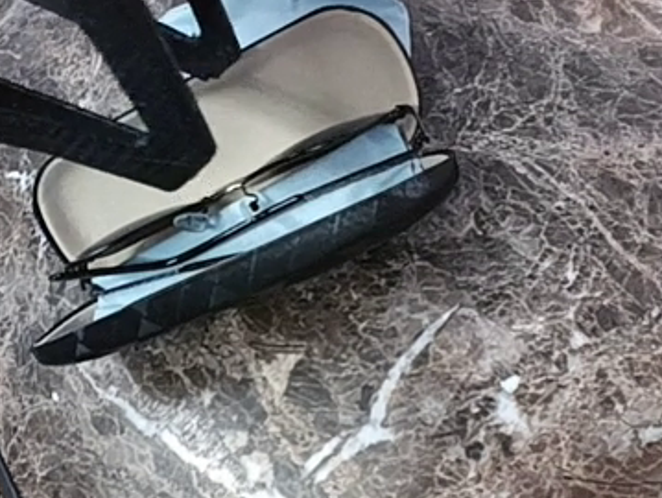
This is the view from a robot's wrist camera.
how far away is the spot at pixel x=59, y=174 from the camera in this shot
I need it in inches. 9.4 in
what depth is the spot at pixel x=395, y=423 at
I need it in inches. 7.6 in
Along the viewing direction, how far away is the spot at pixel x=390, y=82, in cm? 21.6 cm
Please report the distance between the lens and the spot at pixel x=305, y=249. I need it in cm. 18.0 cm
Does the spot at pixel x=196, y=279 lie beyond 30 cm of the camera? Nope
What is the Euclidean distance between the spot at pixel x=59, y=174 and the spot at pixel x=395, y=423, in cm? 16.1 cm
